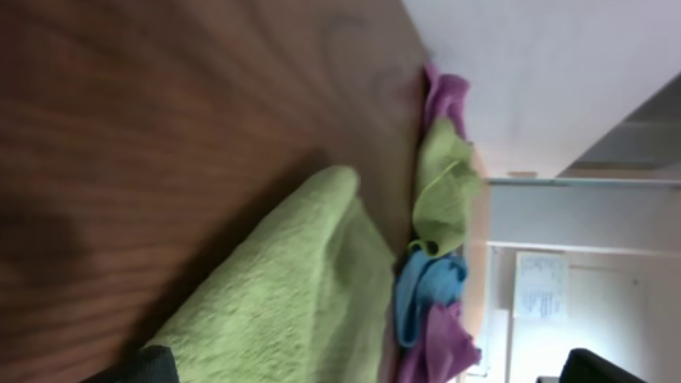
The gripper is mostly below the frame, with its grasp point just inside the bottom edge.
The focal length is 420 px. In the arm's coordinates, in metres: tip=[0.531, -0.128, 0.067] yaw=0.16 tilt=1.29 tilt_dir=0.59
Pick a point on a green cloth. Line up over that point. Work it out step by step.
Green cloth: at (447, 179)
Spot straight below the gripper: (105, 333)
Gap right in the picture ≈ 0.442 m
Gap up in the picture ≈ 0.070 m
Picture right, in the arm's axes = (cos(yaw), sin(yaw)) = (cos(0.16), sin(0.16)) = (0.987, 0.159)
Picture up, in the arm's axes = (-sin(yaw), cos(yaw)) = (-0.159, 0.987)
Move = gap right × picture right + gap up × picture up = 0.442 × (0.987, 0.159) + 0.070 × (-0.159, 0.987) = (0.425, 0.139) m
Target = tip + move = (0.531, -0.128) + (0.425, 0.139) = (0.956, 0.011) m
Length of the move = √(0.425² + 0.139²) = 0.447 m
Lined up before moving (within 0.02 m)? 0.447 ≥ 0.02, so no
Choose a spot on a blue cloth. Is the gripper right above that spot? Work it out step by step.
Blue cloth: at (430, 279)
Spot straight below the gripper: (105, 333)
Gap right in the picture ≈ 0.443 m
Gap up in the picture ≈ -0.058 m (measured in the arm's xy plane; from this camera angle, the point appears above the landing spot)
Picture right, in the arm's axes = (cos(yaw), sin(yaw)) = (cos(0.16), sin(0.16)) = (0.987, 0.159)
Picture up, in the arm's axes = (-sin(yaw), cos(yaw)) = (-0.159, 0.987)
Move = gap right × picture right + gap up × picture up = 0.443 × (0.987, 0.159) + (-0.058) × (-0.159, 0.987) = (0.446, 0.013) m
Target = tip + move = (0.531, -0.128) + (0.446, 0.013) = (0.977, -0.115) m
Length of the move = √(0.446² + 0.013²) = 0.446 m
Lined up (within 0.02 m)? 0.446 ≥ 0.02, so no
